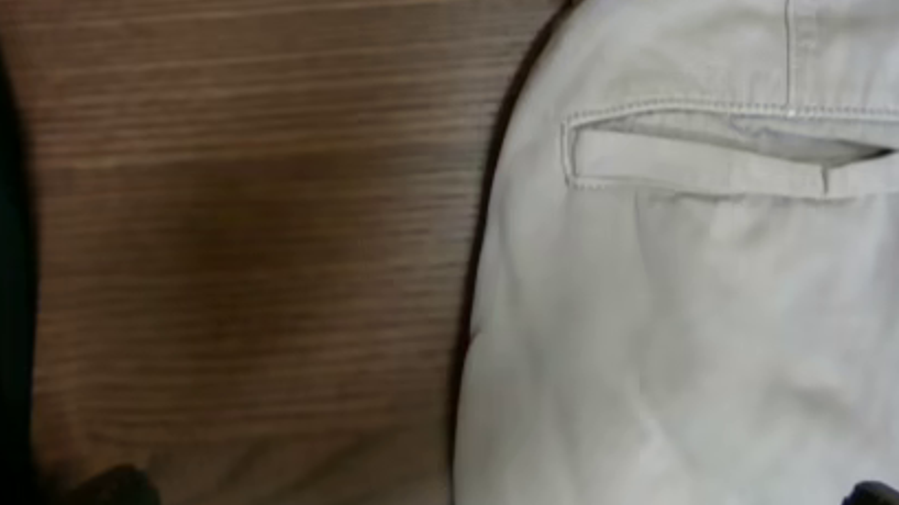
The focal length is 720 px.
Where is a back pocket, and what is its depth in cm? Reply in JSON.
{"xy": [702, 152], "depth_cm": 23.0}
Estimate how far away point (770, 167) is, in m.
0.232
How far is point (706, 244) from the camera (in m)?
0.233
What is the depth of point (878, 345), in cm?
24.2
